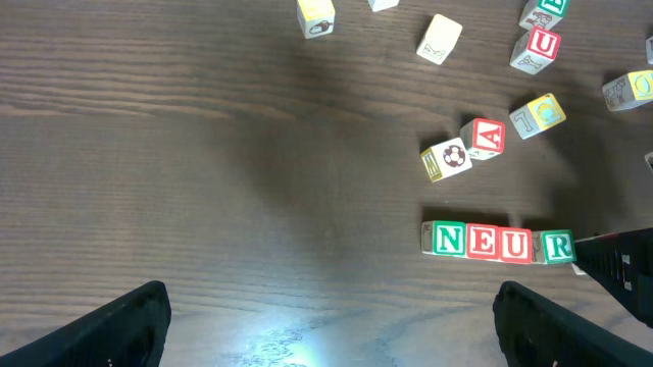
What's the z-distance of the spot at (260, 155) from the camera (centimetres)? Leave out the unit. -> 31.8
Which one is closer to the lens, the spot at (454, 63) or the spot at (169, 283), in this image? -> spot at (169, 283)
What is the depth value of the spot at (388, 208) (centimetres)? Leave out the unit. -> 31.8
Find the distance between the spot at (79, 138) and the camera. Answer in centimetres. Leave out the unit. -> 31.0
camera to the spot at (327, 65) distance pls
Answer in centimetres. Leave out the unit. -> 33.9
Tell me how far into the scene the spot at (330, 275) sits, measured from the camera. Answer in centimetres. Leave out the unit. -> 30.4
